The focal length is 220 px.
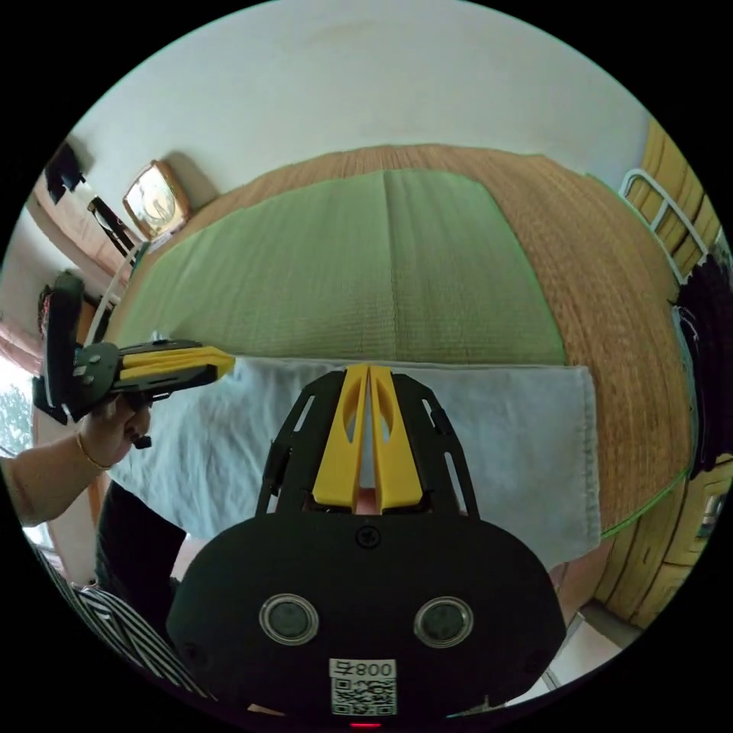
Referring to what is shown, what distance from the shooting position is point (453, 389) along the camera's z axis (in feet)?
0.810

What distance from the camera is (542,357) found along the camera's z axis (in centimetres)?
25.5

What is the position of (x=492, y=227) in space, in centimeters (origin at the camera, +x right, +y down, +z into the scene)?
(24.9, -30.1, 34.4)

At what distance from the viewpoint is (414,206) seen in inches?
15.39

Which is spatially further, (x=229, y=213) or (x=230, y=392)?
(x=229, y=213)

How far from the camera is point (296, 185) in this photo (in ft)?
1.761

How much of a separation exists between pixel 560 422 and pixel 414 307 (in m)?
0.261

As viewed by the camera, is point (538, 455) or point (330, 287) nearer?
point (538, 455)

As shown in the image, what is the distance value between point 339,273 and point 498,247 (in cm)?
30.7

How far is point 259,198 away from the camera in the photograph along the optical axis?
0.560 metres

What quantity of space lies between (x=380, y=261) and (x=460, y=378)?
0.808 ft

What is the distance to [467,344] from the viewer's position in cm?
28.4

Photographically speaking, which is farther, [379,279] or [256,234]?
[256,234]

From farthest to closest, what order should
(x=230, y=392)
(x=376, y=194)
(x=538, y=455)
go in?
(x=376, y=194), (x=230, y=392), (x=538, y=455)

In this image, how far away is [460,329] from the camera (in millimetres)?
293

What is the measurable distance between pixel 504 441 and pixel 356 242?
0.417m

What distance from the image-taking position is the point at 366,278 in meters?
0.349

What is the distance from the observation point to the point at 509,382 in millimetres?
234

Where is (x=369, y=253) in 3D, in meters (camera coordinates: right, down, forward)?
(-0.004, -0.223, 0.366)

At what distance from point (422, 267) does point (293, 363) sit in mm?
260

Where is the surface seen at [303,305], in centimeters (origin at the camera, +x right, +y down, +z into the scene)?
(-11.9, -12.0, 35.7)

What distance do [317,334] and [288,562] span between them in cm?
31.8

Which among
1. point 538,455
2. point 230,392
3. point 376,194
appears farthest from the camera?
point 376,194
